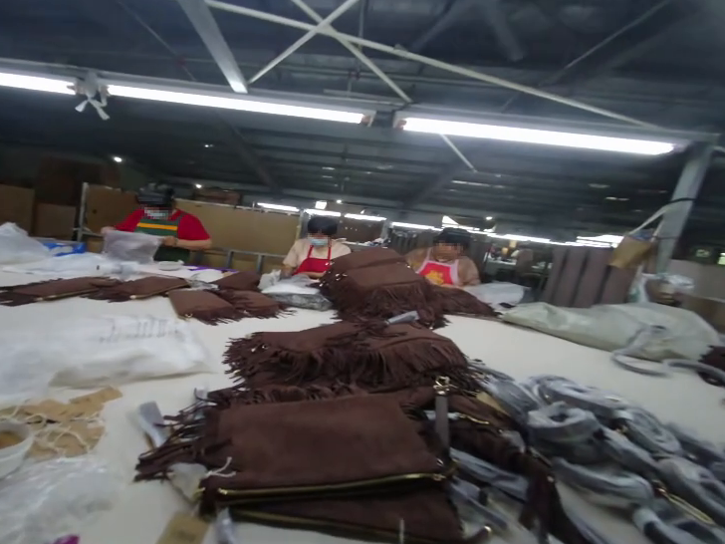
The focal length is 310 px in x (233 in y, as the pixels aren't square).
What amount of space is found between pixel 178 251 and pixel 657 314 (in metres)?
2.554

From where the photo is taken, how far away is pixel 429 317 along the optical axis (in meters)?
1.233

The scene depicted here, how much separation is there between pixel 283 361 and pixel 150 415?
261 millimetres

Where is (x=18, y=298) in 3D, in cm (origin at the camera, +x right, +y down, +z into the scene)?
(-103.8, 11.1, 81.9)

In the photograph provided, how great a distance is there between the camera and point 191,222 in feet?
6.324

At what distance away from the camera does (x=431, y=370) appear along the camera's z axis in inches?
27.23

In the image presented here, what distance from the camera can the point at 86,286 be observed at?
101.1cm

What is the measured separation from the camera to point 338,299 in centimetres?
122.6

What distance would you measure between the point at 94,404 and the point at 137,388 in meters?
0.065

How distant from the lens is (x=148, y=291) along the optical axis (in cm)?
106.4

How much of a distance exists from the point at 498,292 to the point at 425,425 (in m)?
1.490

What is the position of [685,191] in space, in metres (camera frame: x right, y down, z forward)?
(1.385, -0.474, 1.541)

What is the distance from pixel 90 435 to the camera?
40.9 cm

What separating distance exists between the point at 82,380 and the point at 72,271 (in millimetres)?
1025

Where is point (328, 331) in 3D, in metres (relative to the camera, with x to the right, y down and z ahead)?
(-0.089, 0.194, 0.789)

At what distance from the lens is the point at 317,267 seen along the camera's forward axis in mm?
2079

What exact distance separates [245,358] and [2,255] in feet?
4.687

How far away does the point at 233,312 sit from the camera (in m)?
0.993
